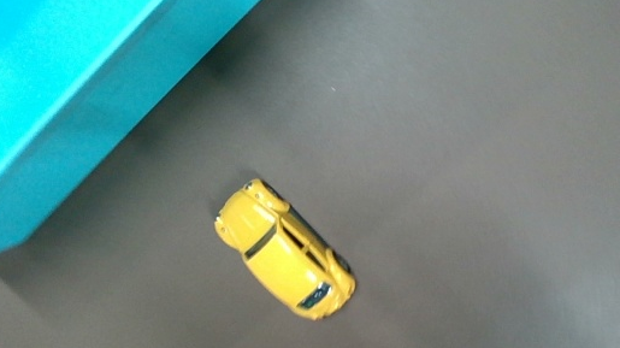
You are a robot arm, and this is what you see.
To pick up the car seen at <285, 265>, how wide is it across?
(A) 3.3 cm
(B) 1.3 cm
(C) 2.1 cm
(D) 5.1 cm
(D)
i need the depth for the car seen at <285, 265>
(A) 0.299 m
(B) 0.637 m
(A)
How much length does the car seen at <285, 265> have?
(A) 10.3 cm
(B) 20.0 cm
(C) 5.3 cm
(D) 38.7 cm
(A)
